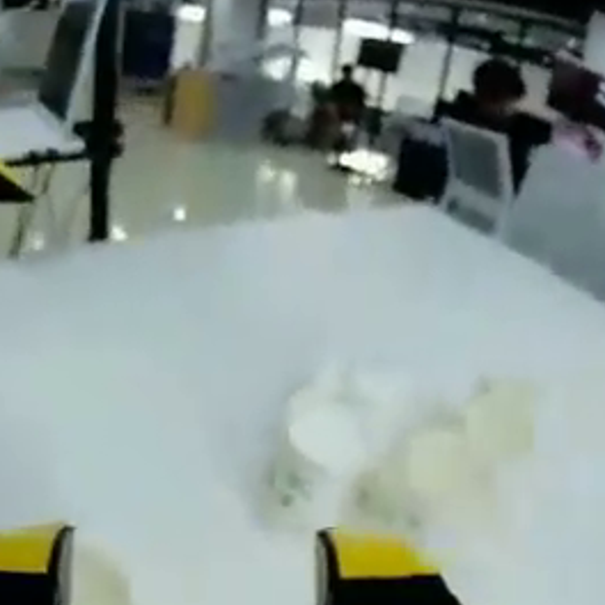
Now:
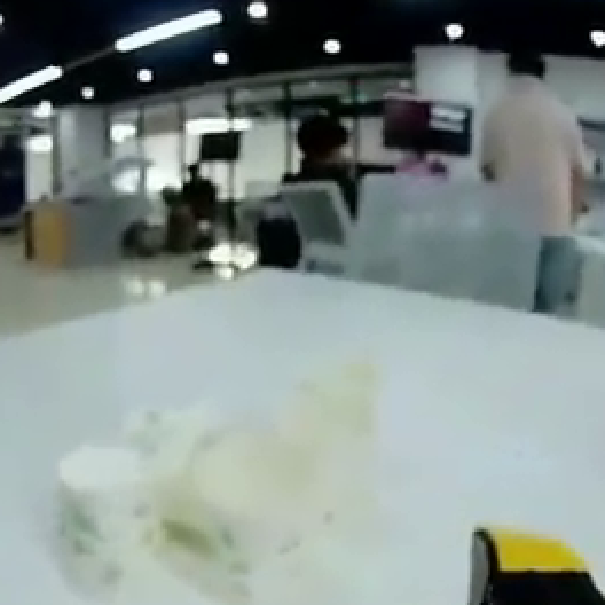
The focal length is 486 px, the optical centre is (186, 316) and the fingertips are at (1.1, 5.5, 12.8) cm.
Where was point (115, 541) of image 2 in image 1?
[319, 504]
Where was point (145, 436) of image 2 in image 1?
[345, 398]
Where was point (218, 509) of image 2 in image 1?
[421, 500]
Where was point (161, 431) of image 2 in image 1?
[358, 396]
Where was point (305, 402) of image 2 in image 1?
[486, 406]
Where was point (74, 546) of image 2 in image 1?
[281, 499]
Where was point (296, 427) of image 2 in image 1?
[482, 430]
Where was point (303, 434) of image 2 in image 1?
[487, 439]
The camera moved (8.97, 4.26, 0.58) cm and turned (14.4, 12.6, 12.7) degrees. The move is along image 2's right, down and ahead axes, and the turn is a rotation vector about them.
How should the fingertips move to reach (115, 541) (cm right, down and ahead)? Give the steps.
Same point in image 1: (319, 504)
Lens distortion: too large to triangulate
Depth by eye: about 24.2 cm
Right of the camera: about -3.8 cm
Down from the camera: about 12.2 cm
From the fingertips = (right, down, depth) - fingertips = (-3.8, 12.2, 24.2) - (1.1, 5.5, 12.8) = (-4.9, 6.7, 11.4) cm
Would closing now pinch that exact spot? no
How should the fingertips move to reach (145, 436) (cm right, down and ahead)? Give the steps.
Same point in image 1: (345, 398)
Lens distortion: small
Corrected for the turn = (345, 398) rotated by (-14.4, -12.6, -12.7) degrees = (268, 496)
Parallax in x = 268 - 145 = 123 px
Pixels from centre = 268 - 186 = 82 px
Depth = (focal length * move right - pixels from centre * move ahead) / parallax = (486 * 8.97 - 82 * 0.58) / 123 = (4359.42 - 47.56) / 123 = 4311.86 / 123 = 35.1 cm
Right of the camera: about -3.0 cm
Down from the camera: about 8.8 cm
From the fingertips = (right, down, depth) - fingertips = (-3.0, 8.8, 35.1) - (1.1, 5.5, 12.8) = (-4.1, 3.3, 22.3) cm
Would closing now pinch that exact spot? no
